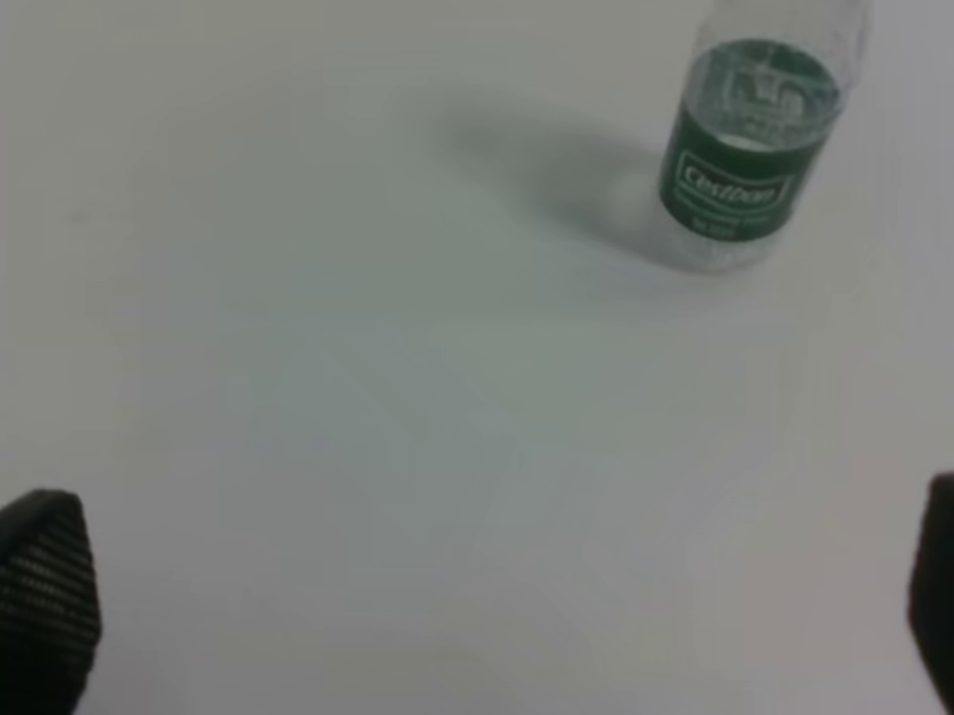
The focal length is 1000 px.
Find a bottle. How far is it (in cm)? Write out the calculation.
Pixel: (778, 56)
Edge pixels: (690, 71), (841, 112)
Size in pixels = sqrt((841 - 690)^2 + (112 - 71)^2) = 156 px
Real size ≈ 5.4 cm
Distance = focal length * real size / size in pixels = 1000 * 5.4 / 156 = 34.6 cm
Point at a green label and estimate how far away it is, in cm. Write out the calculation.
Pixel: (766, 98)
Edge pixels: (679, 119), (812, 163)
Size in pixels = sqrt((812 - 679)^2 + (163 - 119)^2) = 140 px
Real size ≈ 5.1 cm
Distance = focal length * real size / size in pixels = 1000 * 5.1 / 140 = 36.4 cm
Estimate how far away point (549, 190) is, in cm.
45.5
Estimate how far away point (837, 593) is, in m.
0.342
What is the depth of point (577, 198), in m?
0.453
